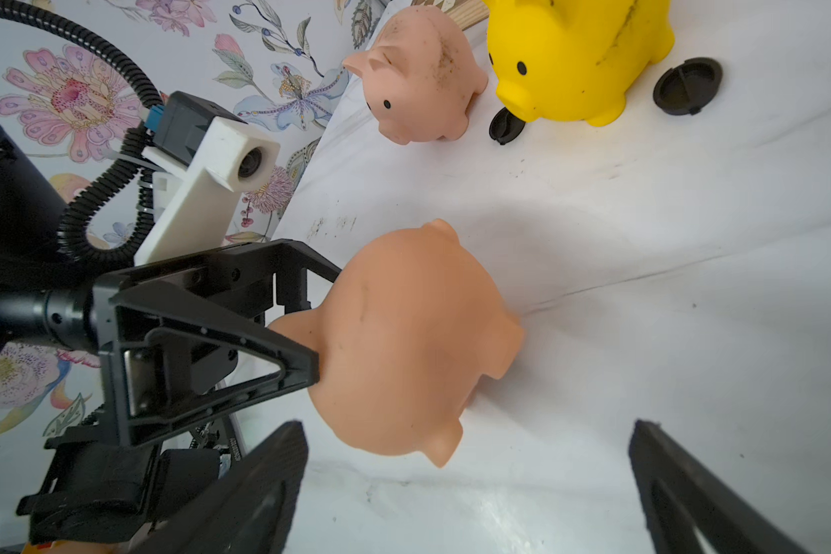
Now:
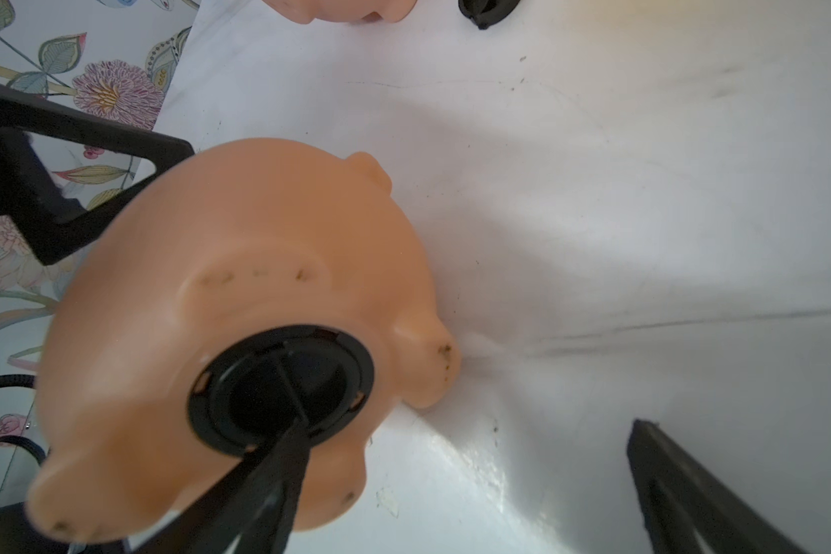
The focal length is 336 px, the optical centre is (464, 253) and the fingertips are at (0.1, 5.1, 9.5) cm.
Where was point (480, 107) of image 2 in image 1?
[499, 186]
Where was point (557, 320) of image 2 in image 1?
[536, 294]
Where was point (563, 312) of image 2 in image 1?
[539, 289]
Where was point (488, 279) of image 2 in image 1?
[502, 277]
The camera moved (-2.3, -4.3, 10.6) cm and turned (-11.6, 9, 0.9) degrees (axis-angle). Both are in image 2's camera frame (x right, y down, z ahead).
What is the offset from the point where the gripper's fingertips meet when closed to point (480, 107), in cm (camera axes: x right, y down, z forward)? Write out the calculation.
Match in image 1: (499, 186)
Lens distortion: small
With the camera's turn undone = (499, 186) rotated by (11.6, -9, -0.9) degrees = (445, 111)
Parallax in x = 445 − 480 = -35 px
Pixels from centre = 445 − 464 = -19 px
Depth = (focal length × move right − pixels from centre × move ahead) / parallax = (336 × (-2.3) − (-19) × 10.6) / (-35) = (-772.8 − (-201.4)) / (-35) = -571.4 / (-35) = 16.3 cm
Right of the camera ≈ 0.8 cm
Down from the camera ≈ -6.6 cm
From the fingertips = (right, down, depth) − fingertips = (0.8, -6.6, 16.3) − (0.1, 5.1, 9.5) = (0.7, -11.7, 6.8) cm
Is that point where the fingertips would close? no
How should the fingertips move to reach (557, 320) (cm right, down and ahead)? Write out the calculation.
Match in image 1: (536, 294)
Lens distortion: small
With the camera's turn undone = (536, 294) rotated by (11.6, -9, -0.9) degrees = (482, 225)
Parallax in y = 225 − 320 = -95 px
Pixels from centre = 225 − 253 = -28 px
Depth = (focal length × move down − pixels from centre × move ahead) / parallax = (336 × (-4.3) − (-28) × 10.6) / (-95) = (-1444.8 − (-296.8)) / (-95) = -1148 / (-95) = 12.1 cm
Right of the camera ≈ 3.3 cm
Down from the camera ≈ 2.2 cm
From the fingertips = (right, down, depth) − fingertips = (3.3, 2.2, 12.1) − (0.1, 5.1, 9.5) = (3.2, -2.9, 2.6) cm
Is that point where the fingertips would close? no
